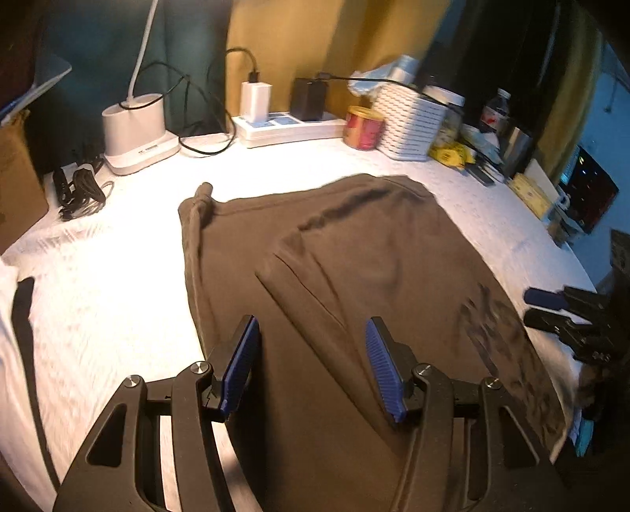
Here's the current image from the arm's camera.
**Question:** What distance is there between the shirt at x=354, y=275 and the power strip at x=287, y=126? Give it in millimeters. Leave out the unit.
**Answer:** 244

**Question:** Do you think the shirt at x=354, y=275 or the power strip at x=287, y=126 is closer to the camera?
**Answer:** shirt

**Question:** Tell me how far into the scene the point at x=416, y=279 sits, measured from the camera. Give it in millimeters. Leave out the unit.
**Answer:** 180

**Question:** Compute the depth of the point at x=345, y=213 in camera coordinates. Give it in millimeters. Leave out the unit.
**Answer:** 207

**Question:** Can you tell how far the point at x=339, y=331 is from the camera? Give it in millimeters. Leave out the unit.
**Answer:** 134

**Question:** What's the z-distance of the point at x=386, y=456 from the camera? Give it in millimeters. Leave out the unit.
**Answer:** 93

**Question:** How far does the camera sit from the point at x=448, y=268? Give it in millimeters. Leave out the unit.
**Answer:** 195

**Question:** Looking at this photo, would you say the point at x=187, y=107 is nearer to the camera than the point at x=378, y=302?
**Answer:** No

